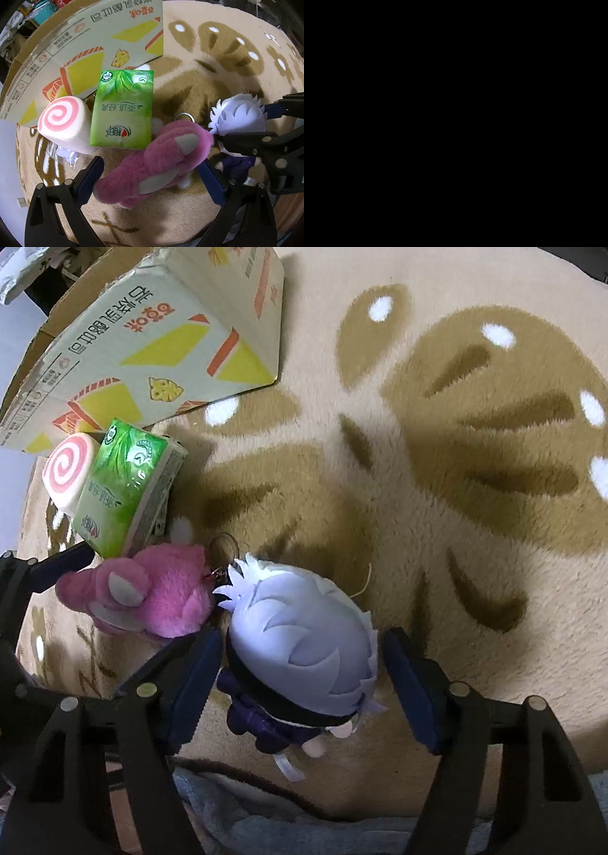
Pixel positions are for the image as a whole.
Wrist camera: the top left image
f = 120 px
Measured in 3D, the distance from the doll located at [239, 116] to the open cardboard box located at [85, 38] is one hundred sixty-two millimetres.
The green tissue pack located at [121, 110] lies at roughly ninety-seven millimetres from the camera.
The pink plush toy located at [157, 163] lies at a distance from the green tissue pack located at [121, 110] of about fifty-two millimetres.
A straight line from the beige rug located at [228, 76] to the pink-swirl roll plush located at [62, 123] would be two hundred twenty-eight millimetres long.
The range from the camera to the pink-swirl roll plush located at [62, 123] is ninety-eight millimetres.
Measured from the camera, the pink plush toy located at [157, 163] is eighty-two millimetres away.
The camera is separated from the doll located at [239, 116] by eighty-seven millimetres.
The z-distance from the camera to the open cardboard box located at [85, 38] is seventy-four millimetres.
